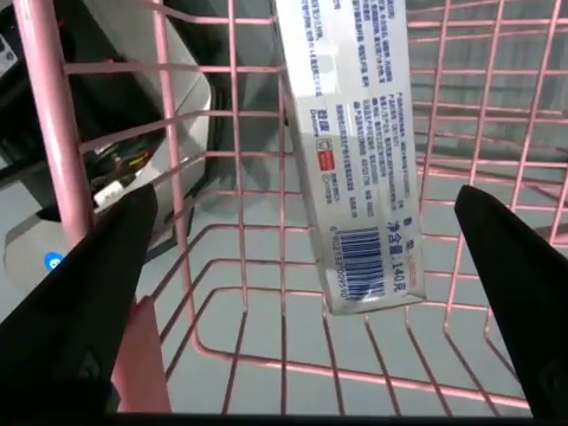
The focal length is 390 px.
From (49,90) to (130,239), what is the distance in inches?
1.67

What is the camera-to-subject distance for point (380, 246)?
6.08 inches

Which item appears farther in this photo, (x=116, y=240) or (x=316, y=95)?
(x=316, y=95)

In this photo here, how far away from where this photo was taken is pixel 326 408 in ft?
3.455

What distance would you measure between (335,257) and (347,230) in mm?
13

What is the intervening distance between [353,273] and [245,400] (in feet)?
3.546

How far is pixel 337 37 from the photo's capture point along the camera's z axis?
128mm

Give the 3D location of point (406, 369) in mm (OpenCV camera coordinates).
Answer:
(300, 389, 963)

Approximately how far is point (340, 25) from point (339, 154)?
43 mm

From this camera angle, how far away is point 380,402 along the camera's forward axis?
3.350 feet

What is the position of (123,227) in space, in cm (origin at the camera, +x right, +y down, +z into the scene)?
(-4.4, 0.4, 10.5)

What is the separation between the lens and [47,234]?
28.88 inches

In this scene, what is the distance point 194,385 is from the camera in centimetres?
112.7

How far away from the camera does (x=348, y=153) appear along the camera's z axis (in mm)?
141

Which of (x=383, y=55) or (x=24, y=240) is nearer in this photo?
(x=383, y=55)

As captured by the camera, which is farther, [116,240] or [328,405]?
[328,405]

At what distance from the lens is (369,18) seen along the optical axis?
0.126 m

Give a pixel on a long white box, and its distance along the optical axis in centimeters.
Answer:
(353, 141), 13.9 centimeters
